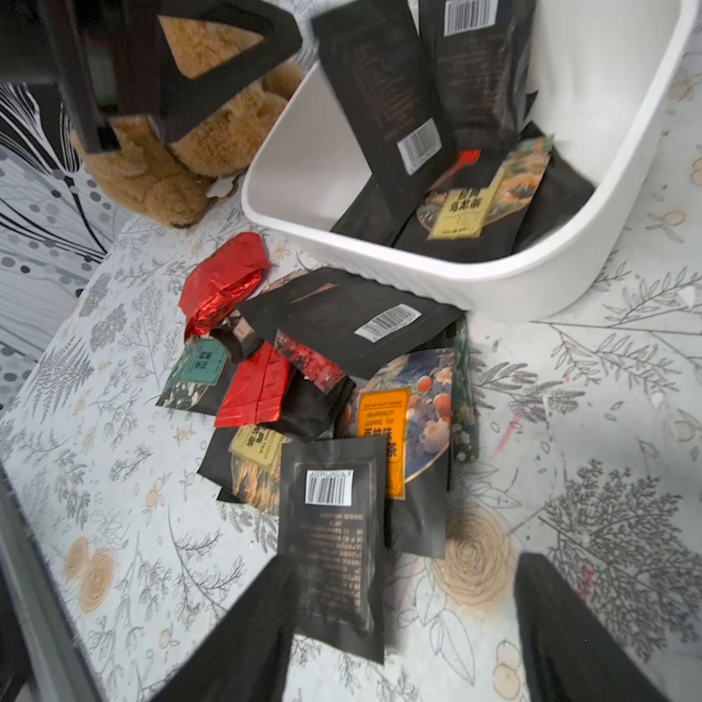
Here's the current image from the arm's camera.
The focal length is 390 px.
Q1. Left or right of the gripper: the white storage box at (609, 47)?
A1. Right

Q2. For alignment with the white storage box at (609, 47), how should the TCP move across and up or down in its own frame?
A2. Right 10.3 cm, up 12.8 cm

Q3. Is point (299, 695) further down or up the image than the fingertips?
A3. Down

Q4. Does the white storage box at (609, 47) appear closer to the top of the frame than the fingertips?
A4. Yes

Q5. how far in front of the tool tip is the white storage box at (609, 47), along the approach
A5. 18.6 cm

